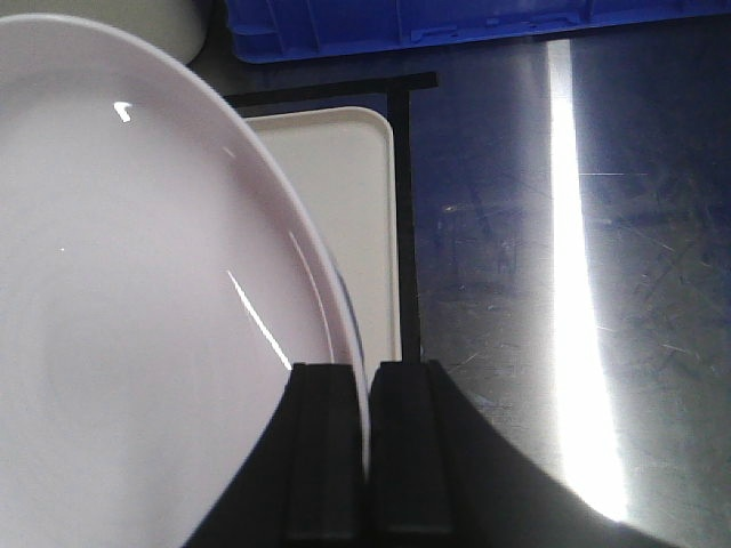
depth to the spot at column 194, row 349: 16.1 centimeters.
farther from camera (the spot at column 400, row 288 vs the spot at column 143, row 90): The spot at column 400, row 288.
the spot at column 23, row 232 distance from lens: 17.5 centimeters.
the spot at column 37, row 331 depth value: 17.4 centimeters.
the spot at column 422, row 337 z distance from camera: 31.8 centimeters.
